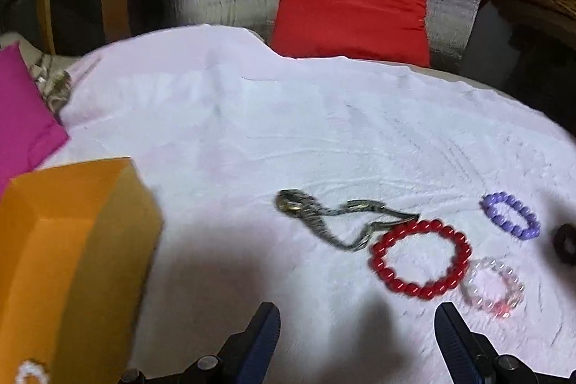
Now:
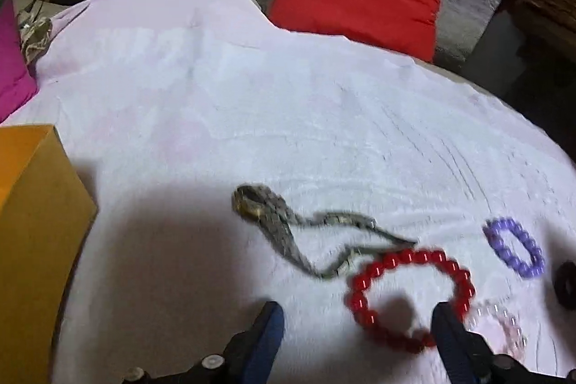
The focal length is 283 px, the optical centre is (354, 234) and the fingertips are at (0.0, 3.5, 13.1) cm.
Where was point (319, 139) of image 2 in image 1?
[336, 151]
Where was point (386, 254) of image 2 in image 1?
[397, 226]
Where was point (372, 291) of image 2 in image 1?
[388, 255]
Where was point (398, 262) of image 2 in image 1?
[406, 232]
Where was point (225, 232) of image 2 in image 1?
[272, 227]
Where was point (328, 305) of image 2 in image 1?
[356, 268]
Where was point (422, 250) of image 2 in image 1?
[423, 221]
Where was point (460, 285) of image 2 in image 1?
[459, 246]
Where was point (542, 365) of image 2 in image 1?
[546, 310]
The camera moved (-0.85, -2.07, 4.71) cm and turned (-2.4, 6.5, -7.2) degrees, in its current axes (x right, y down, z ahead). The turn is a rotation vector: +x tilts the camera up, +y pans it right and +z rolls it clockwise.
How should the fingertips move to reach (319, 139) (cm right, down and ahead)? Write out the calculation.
Same point in image 1: (336, 151)
Lens distortion: small
Corrected for the turn = (336, 151) rotated by (2.4, -6.5, 7.2) degrees = (315, 133)
Disparity in y = 133 - 139 = -6 px, too small to triangulate
Estimated depth ≈ 19.8 cm
Right of the camera ≈ -2.6 cm
Down from the camera ≈ -6.9 cm
From the fingertips = (right, down, depth) - fingertips = (-2.6, -6.9, 19.8) - (0.0, 3.5, 13.1) = (-2.6, -10.4, 6.7) cm
Would closing now pinch that exact spot? no
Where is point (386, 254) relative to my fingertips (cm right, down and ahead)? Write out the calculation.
Same point in image 1: (397, 226)
Lens distortion: small
Corrected for the turn = (397, 226) rotated by (2.4, -6.5, 7.2) degrees = (366, 218)
Disparity in y = 218 - 254 = -36 px
Pixels from centre = 218 - 234 = -16 px
Depth = (focal length * move down - pixels from centre * move ahead) / disparity = (283 * (-2.07) - (-16) * 4.71) / (-36) = (-585.81 - (-75.36)) / (-36) = -510.45 / (-36) = 14.2 cm
Right of the camera = (x - centre x) * depth / focal length = (386 - 354) * 14.2 / 283 = 1.6 cm
Down from the camera = (y - centre y) * depth / focal length = (254 - 234) * 14.2 / 283 = 1.0 cm
From the fingertips = (right, down, depth) - fingertips = (1.6, 1.0, 14.2) - (0.0, 3.5, 13.1) = (1.6, -2.5, 1.1) cm
Would closing now pinch that exact spot? no
